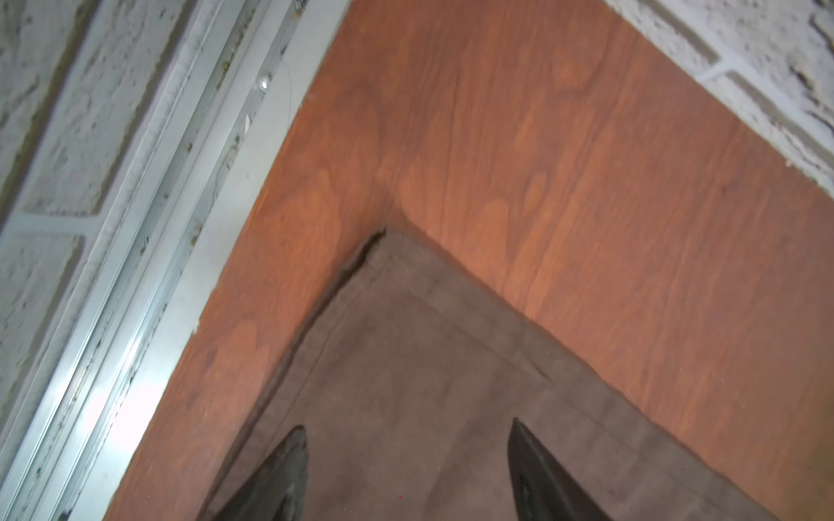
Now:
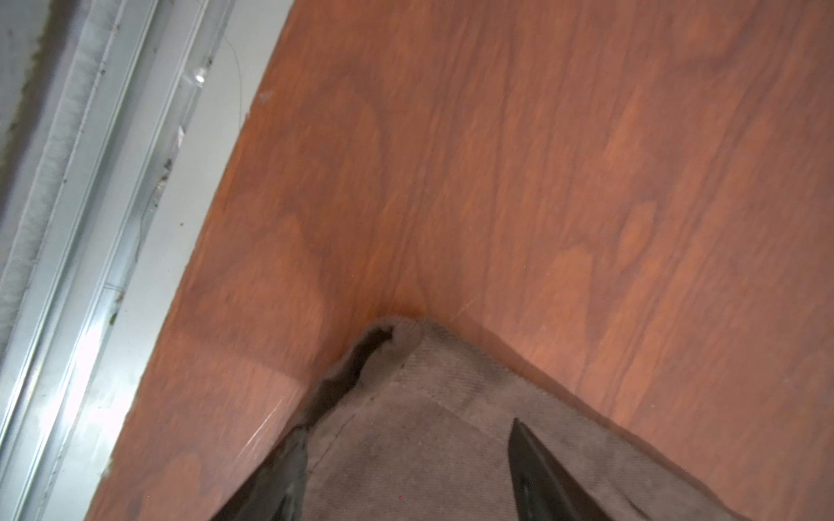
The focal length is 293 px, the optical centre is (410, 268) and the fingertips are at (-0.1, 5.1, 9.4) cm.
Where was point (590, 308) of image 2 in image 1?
[508, 238]
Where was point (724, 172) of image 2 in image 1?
[587, 157]
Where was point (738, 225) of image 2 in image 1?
[598, 191]
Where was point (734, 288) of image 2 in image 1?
[599, 230]
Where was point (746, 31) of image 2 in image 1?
[595, 75]
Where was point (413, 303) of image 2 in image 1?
[397, 227]
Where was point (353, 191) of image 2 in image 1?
[362, 156]
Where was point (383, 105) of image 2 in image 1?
[381, 106]
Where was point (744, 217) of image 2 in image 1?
[602, 186]
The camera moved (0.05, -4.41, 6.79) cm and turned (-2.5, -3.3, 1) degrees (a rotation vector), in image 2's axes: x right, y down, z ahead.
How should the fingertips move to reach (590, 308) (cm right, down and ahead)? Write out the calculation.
In image 1: (508, 238)
Lens distortion: small
With the camera's turn undone = (508, 238) rotated by (2.5, 3.3, -1) degrees = (527, 222)
Shift in y = 222 - 308 = -86 px
Pixels from centre = 222 - 268 = -46 px
Depth = (focal length * move down - pixels from centre * move ahead) / shift = (293 * (-4.41) - (-46) * 6.79) / (-86) = (-1292.13 - (-312.34)) / (-86) = -979.79 / (-86) = 11.4 cm
Right of the camera = (x - centre x) * depth / focal length = (590 - 410) * 11.4 / 293 = 7.0 cm
Down from the camera = (y - centre y) * depth / focal length = (308 - 268) * 11.4 / 293 = 1.6 cm
Offset = (right, down, depth) - fingertips = (7.0, 1.6, 11.4) - (-0.1, 5.1, 9.4) = (7.1, -3.5, 2.0) cm
Would closing now pinch that exact spot? no
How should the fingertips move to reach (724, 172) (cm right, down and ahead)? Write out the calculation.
In image 1: (587, 157)
Lens distortion: small
With the camera's turn undone = (587, 157) rotated by (2.5, 3.3, -1) degrees = (612, 134)
Shift in x = 612 - 724 = -112 px
Pixels from centre = 612 - 410 = 202 px
Depth = (focal length * move right - pixels from centre * move ahead) / shift = (293 * 0.05 - 202 * 6.79) / (-112) = (14.65 - 1371.58) / (-112) = -1356.93 / (-112) = 12.1 cm
Right of the camera ≈ 13.0 cm
Down from the camera ≈ -3.8 cm
Offset = (right, down, depth) - fingertips = (13.0, -3.8, 12.1) - (-0.1, 5.1, 9.4) = (13.1, -8.9, 2.7) cm
Would closing now pinch that exact spot? no
